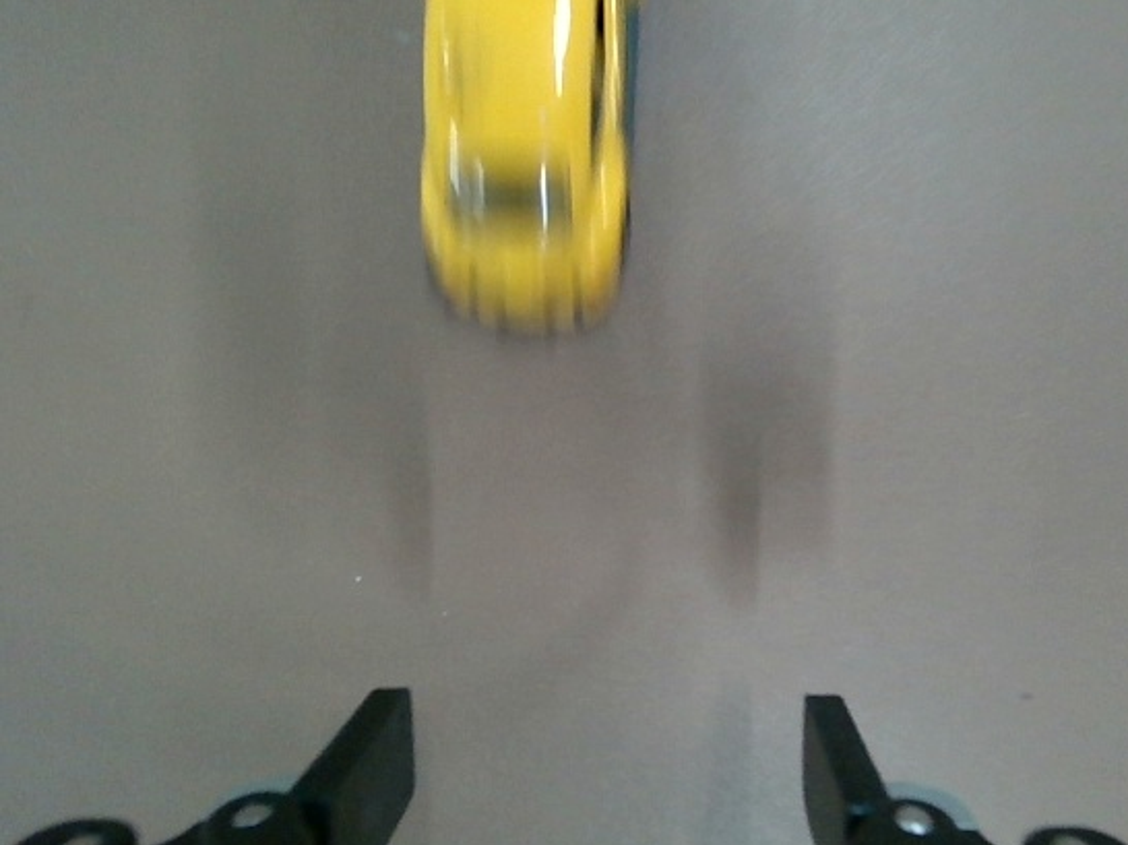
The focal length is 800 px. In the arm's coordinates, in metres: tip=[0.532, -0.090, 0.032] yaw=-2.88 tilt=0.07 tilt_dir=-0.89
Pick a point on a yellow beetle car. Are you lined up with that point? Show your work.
Yellow beetle car: pixel (531, 129)
Spot straight below the gripper: (626, 660)
Offset right in the image ≈ -0.013 m
Offset up in the image ≈ 0.117 m
Image right, in the arm's axes = (cos(yaw), sin(yaw)) = (cos(-2.88), sin(-2.88)) = (-0.966, -0.259)
Image up, in the arm's axes = (-sin(yaw), cos(yaw)) = (0.259, -0.966)
Move = offset right × image right + offset up × image up = -0.013 × (-0.966, -0.259) + 0.117 × (0.259, -0.966) = (0.043, -0.110) m
Goal = tip + move = (0.532, -0.090) + (0.043, -0.110) = (0.575, -0.200) m
Distance to move = √(0.043² + (-0.110)²) = 0.118 m
Lined up (within 0.02 m)? 0.118 ≥ 0.02, so no
